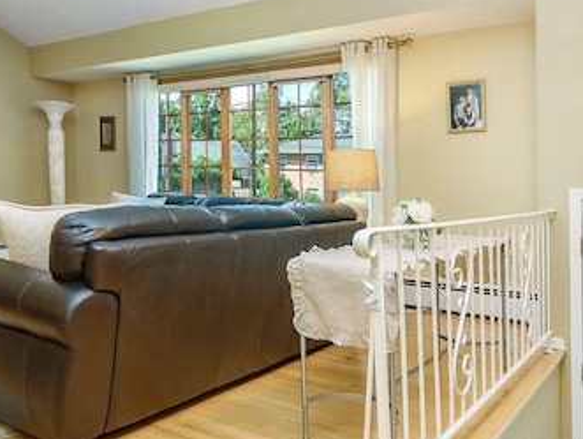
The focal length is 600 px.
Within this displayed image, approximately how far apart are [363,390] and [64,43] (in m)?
5.47

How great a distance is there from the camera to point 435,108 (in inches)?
184

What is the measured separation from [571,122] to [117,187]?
4994 mm

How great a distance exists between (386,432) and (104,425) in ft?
3.45

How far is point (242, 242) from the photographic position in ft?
8.47

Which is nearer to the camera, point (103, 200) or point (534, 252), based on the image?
point (534, 252)

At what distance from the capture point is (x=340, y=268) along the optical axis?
210 cm

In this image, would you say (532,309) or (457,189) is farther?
(457,189)

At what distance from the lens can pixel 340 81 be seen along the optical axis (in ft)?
17.3

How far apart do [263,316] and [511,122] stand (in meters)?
2.56

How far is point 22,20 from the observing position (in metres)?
6.35

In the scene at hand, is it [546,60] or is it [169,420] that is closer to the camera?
[169,420]

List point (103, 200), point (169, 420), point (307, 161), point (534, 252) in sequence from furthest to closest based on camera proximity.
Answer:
1. point (103, 200)
2. point (307, 161)
3. point (534, 252)
4. point (169, 420)

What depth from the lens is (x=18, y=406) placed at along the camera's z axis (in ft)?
6.71

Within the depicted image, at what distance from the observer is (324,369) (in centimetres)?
307

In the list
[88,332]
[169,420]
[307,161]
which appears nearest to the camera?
[88,332]

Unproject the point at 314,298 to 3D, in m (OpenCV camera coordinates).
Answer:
(0.08, 0.29, 2.18)

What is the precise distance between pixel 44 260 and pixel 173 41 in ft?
12.4

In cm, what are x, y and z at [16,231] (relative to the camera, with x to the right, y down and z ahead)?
(-101, 5, 215)

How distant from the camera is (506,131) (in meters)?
4.37

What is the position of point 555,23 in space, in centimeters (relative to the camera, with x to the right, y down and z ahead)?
(149, -110, 355)

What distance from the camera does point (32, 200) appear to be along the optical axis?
7.06 m

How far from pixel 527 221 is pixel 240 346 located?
161cm
